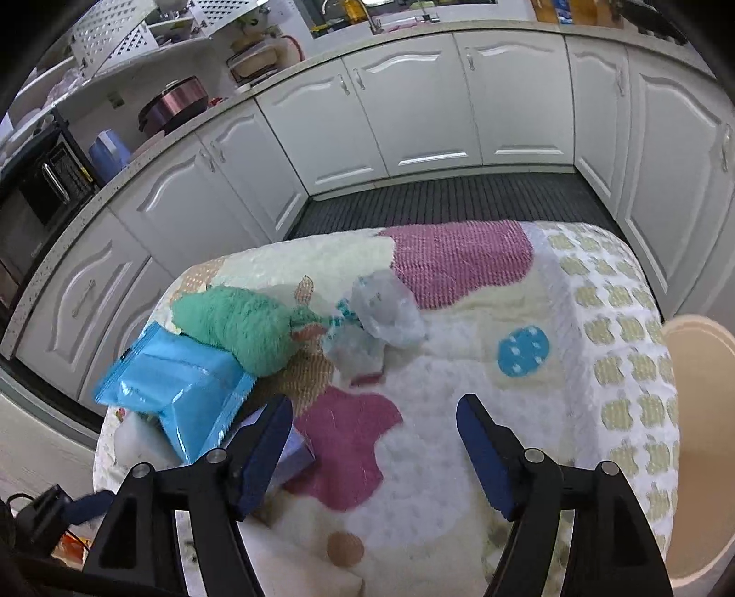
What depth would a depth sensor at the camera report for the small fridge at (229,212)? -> I don't see any small fridge in this image.
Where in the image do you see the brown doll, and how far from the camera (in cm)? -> This photo doesn't show any brown doll.
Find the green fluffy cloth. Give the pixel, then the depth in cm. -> (239,322), 16 centimetres
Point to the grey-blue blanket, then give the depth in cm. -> I can't see the grey-blue blanket here.
